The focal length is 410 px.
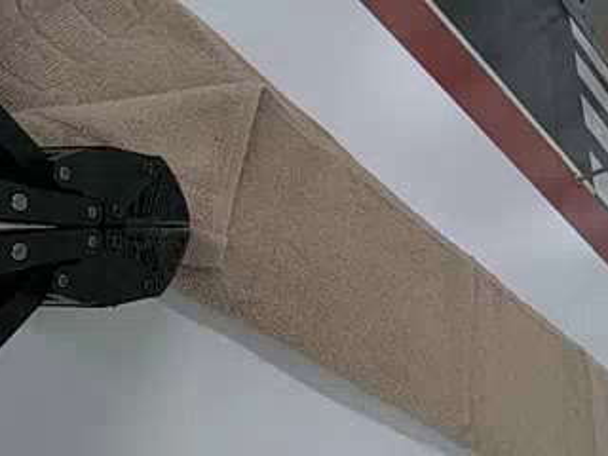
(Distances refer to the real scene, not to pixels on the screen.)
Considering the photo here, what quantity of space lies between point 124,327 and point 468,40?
10.446 ft

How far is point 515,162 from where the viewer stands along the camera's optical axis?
252.8 cm

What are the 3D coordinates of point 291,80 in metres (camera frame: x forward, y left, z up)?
(0.350, 0.010, 0.125)

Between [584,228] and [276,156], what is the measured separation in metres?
3.242

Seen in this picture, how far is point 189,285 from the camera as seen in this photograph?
24.5cm

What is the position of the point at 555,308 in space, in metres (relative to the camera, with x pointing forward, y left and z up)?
(0.468, -0.298, -0.096)

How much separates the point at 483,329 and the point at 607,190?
403.1 centimetres

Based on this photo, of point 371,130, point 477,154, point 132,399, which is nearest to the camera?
point 132,399

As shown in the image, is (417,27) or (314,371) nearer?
(314,371)

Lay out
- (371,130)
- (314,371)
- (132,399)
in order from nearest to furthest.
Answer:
(132,399) < (314,371) < (371,130)

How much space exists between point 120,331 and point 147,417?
0.154ft

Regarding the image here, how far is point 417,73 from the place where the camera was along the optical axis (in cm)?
47.0

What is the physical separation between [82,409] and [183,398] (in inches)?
1.93

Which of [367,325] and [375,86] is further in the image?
[375,86]

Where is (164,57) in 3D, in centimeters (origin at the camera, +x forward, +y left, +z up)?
(27.9, 9.3, 11.4)

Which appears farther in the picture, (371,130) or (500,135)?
(500,135)

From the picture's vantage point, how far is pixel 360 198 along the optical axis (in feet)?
1.102

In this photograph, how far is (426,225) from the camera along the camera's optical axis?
37.2 cm

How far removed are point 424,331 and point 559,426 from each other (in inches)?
7.60

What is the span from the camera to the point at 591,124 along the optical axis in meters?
3.948

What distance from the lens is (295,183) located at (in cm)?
30.5

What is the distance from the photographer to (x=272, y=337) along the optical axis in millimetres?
262

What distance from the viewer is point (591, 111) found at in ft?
13.548
